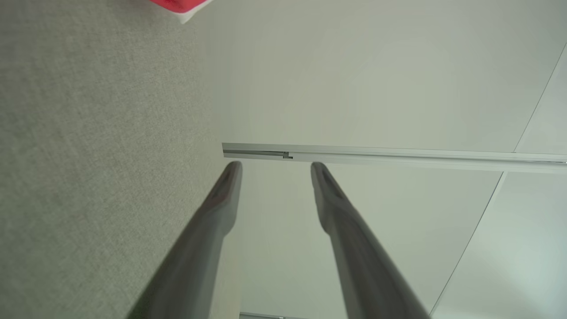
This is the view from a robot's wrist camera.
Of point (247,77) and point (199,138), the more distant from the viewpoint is point (247,77).
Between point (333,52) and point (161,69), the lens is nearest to point (161,69).
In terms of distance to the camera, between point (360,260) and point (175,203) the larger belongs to point (175,203).
